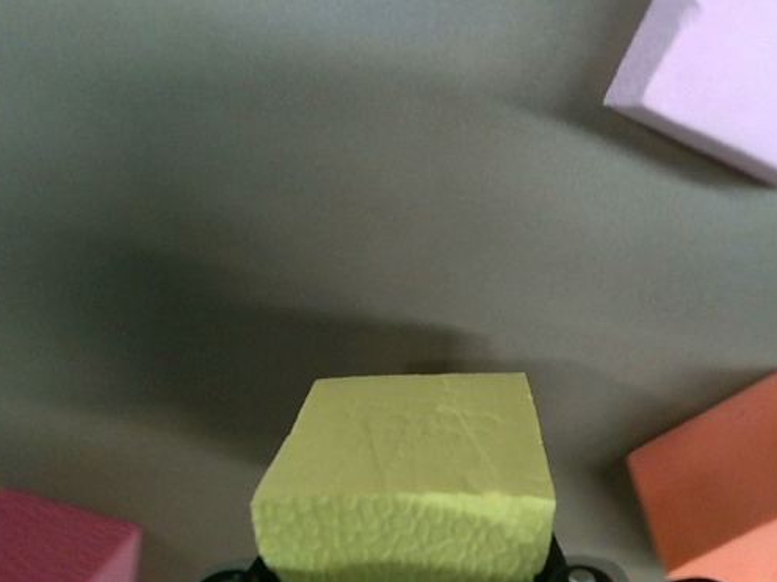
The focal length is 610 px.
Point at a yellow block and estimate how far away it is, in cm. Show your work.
Position in the image: (401, 507)
Endpoints: (254, 523), (552, 523)
Apparent span = 552 - 254 = 298 px
Actual span ≈ 5.6 cm
Depth = focal length * actual span / apparent span = 610 * 5.6 / 298 = 11.5 cm
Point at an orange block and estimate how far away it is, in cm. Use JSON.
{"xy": [763, 501], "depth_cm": 16.6}
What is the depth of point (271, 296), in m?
0.210
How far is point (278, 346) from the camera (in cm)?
21.5
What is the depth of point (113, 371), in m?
0.223
